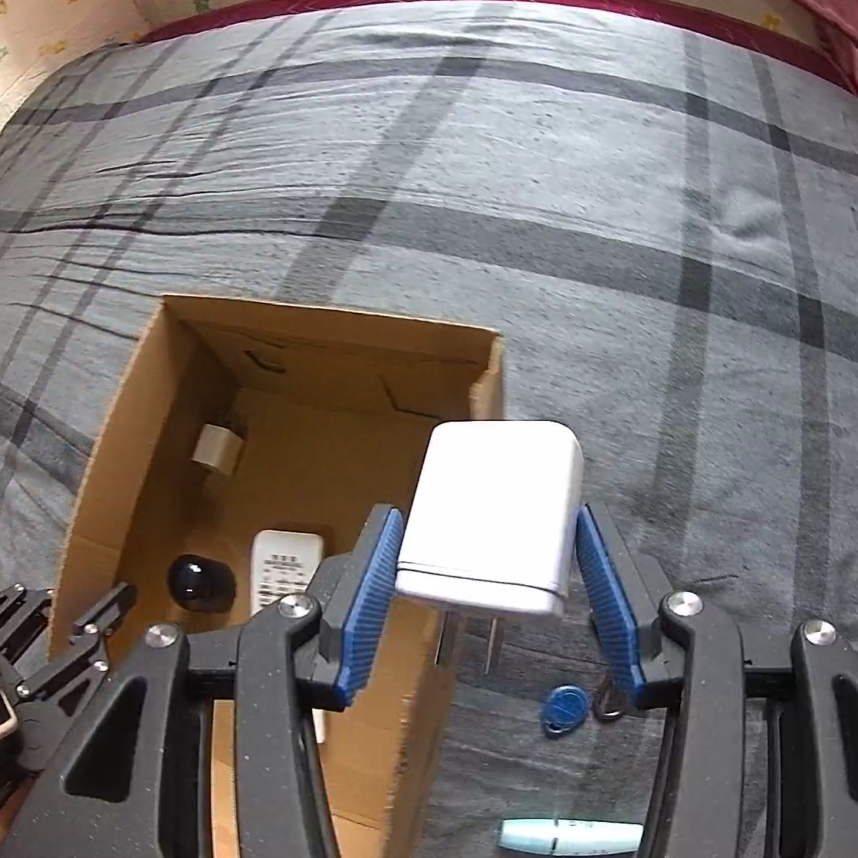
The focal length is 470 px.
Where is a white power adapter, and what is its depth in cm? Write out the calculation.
Location: (488, 540)
Edge pixels: (412, 504), (574, 527)
Apparent size = √((574 - 412)² + (527 - 504)²) = 164 px
Actual size ≈ 4.1 cm
Depth = focal length · actual size / apparent size = 470 · 4.1 / 164 = 11.7 cm
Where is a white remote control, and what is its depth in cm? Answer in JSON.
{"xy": [284, 558], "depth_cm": 25.3}
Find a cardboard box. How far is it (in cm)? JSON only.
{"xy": [335, 399], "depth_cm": 30.6}
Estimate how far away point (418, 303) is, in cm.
35.8
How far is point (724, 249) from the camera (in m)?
0.38
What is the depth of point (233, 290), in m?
0.37
